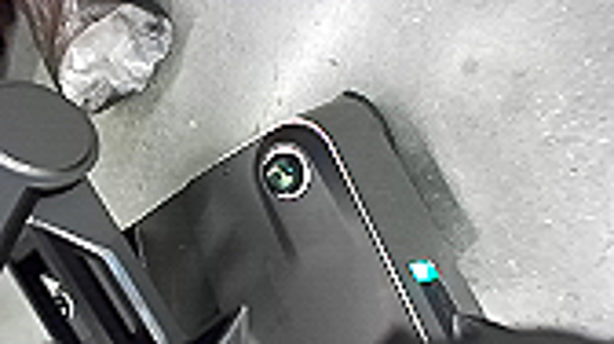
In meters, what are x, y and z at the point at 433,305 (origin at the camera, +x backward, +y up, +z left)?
(-0.312, -0.126, -0.120)

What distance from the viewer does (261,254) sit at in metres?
0.368

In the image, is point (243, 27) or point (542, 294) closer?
point (542, 294)

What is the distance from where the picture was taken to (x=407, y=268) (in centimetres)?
31.0

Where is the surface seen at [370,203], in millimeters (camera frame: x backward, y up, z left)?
(-316, -30, -62)

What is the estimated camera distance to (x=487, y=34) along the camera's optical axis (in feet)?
1.555

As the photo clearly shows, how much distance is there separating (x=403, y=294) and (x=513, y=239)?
1.014ft

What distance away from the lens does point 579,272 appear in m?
0.469

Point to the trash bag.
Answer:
[115,56]

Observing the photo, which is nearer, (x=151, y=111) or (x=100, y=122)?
(x=151, y=111)

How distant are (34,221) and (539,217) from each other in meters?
0.611

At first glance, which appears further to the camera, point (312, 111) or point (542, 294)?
point (542, 294)

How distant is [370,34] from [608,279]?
0.497m

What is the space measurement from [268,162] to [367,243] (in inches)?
4.87

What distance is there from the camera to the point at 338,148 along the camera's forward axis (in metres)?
0.321

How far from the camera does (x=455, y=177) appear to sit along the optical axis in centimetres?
52.4

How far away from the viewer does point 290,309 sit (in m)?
0.352

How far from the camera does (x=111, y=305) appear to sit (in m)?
0.320
